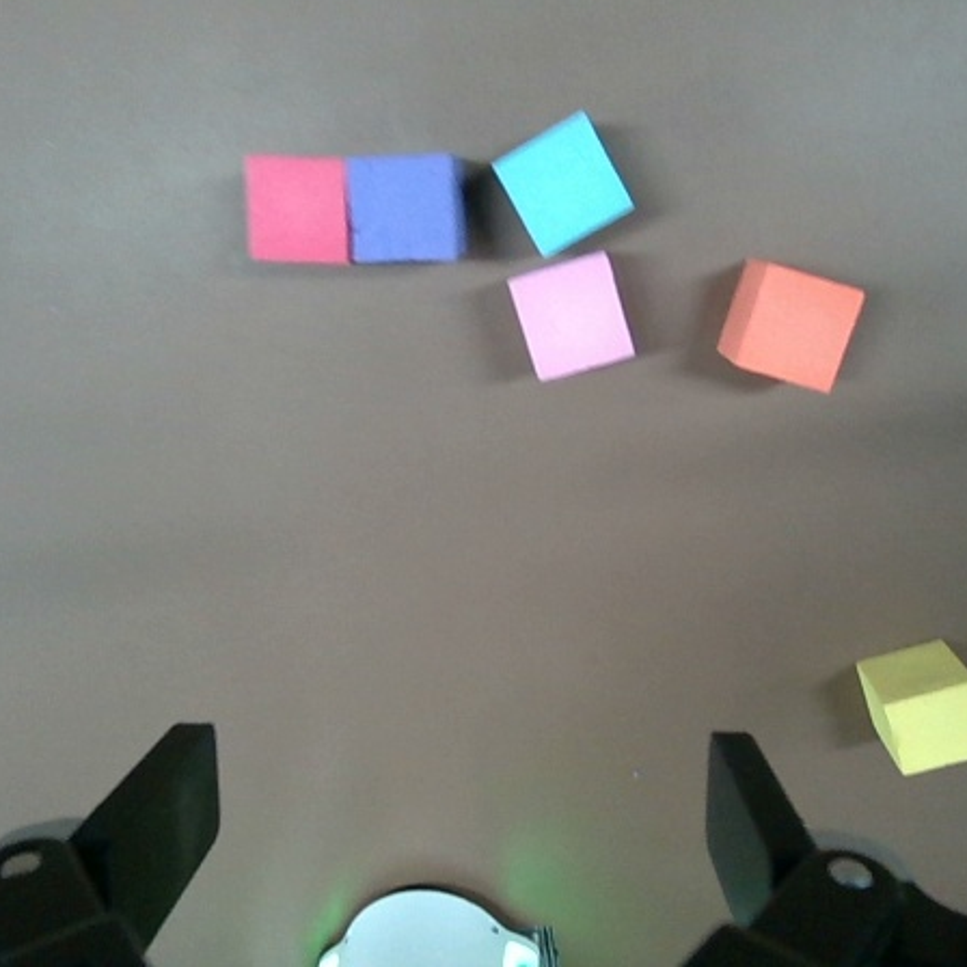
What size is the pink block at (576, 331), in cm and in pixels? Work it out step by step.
Actual size ~ 6.5 cm
Edges: (556, 264), (587, 369)
Size in pixels = sqrt((587 - 556)**2 + (369 - 264)**2) = 109 px
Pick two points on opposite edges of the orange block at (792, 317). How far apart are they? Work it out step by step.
Actual size ~ 6.2 cm
Edges: (774, 376), (806, 273)
Size in pixels = sqrt((806 - 774)**2 + (376 - 273)**2) = 108 px
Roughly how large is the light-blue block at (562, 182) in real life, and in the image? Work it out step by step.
Actual size ~ 6.1 cm
Edges: (537, 137), (591, 233)
Size in pixels = sqrt((591 - 537)**2 + (233 - 137)**2) = 110 px
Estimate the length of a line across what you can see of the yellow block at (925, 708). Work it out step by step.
Actual size ~ 8.0 cm
Edges: (909, 647), (941, 764)
Size in pixels = sqrt((941 - 909)**2 + (764 - 647)**2) = 121 px
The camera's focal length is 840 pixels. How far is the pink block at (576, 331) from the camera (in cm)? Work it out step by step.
Depth = focal length * actual size / size in pixels = 840 * 6.5 / 109 = 50.1 cm
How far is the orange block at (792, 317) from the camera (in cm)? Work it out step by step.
Depth = focal length * actual size / size in pixels = 840 * 6.2 / 108 = 48.2 cm
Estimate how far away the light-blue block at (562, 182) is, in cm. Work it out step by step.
Depth = focal length * actual size / size in pixels = 840 * 6.1 / 110 = 46.6 cm
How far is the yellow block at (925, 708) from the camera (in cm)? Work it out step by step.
Depth = focal length * actual size / size in pixels = 840 * 8.0 / 121 = 55.5 cm
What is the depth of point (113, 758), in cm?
66.9
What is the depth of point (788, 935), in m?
0.091
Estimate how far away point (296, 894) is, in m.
0.699
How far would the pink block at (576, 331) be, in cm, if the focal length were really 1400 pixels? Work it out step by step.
Depth = focal length * actual size / size in pixels = 1400 * 6.5 / 109 = 83.5 cm
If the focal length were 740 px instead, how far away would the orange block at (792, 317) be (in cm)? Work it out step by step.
Depth = focal length * actual size / size in pixels = 740 * 6.2 / 108 = 42.5 cm
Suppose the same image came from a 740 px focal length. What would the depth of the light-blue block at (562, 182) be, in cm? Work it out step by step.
Depth = focal length * actual size / size in pixels = 740 * 6.1 / 110 = 41.0 cm
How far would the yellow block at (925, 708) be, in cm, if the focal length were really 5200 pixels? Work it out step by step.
Depth = focal length * actual size / size in pixels = 5200 * 8.0 / 121 = 343.8 cm
